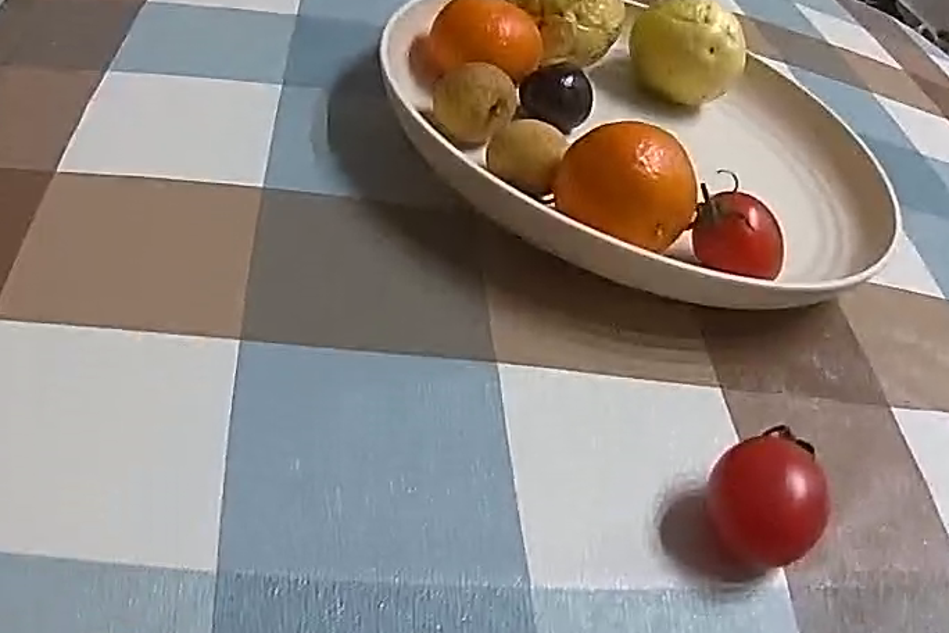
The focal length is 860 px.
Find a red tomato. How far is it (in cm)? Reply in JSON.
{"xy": [765, 489], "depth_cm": 18.5}
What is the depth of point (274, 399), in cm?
19.6
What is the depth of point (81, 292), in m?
0.20
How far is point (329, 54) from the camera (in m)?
0.31
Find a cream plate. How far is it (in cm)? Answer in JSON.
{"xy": [772, 132], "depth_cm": 34.8}
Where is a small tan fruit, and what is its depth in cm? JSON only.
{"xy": [471, 100], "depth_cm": 26.4}
